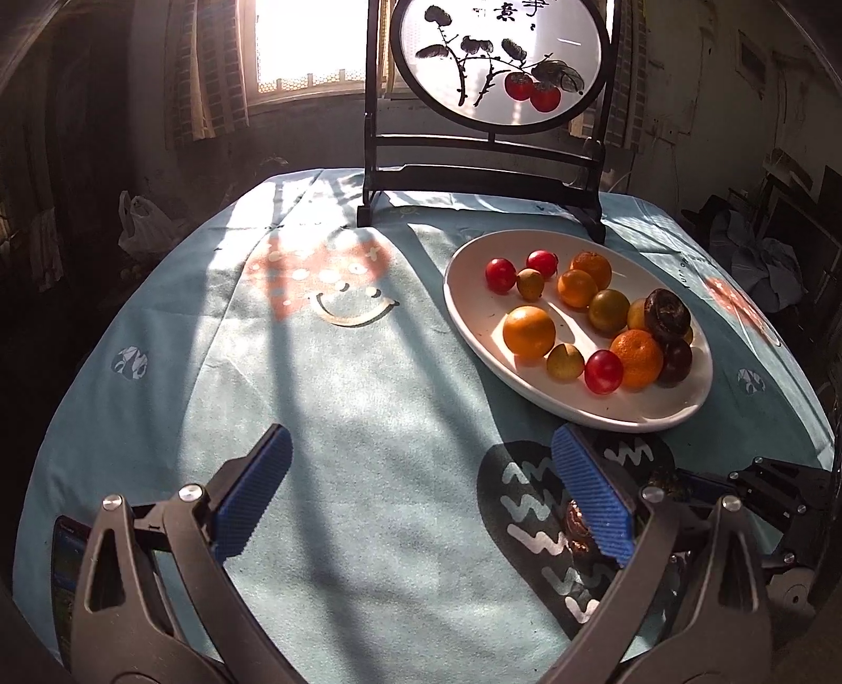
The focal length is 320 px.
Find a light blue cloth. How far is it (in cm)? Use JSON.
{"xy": [401, 556], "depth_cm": 13.7}
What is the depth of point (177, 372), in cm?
20.2
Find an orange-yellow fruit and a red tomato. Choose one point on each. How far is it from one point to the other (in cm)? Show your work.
Orange-yellow fruit: pixel (527, 326), depth ≈ 21.0 cm
Red tomato: pixel (603, 369), depth ≈ 19.3 cm
Difference in the image plane ≈ 5.9 cm
Depth difference = 21.0 - 19.3 = 1.7 cm
Distance = √(difference in the image plane² + depth difference²) = √(5.9² + 1.7²) = 6.1 cm
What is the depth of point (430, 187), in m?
0.441
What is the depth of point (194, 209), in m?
0.989
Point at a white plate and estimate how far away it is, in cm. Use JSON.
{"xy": [478, 312], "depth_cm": 26.3}
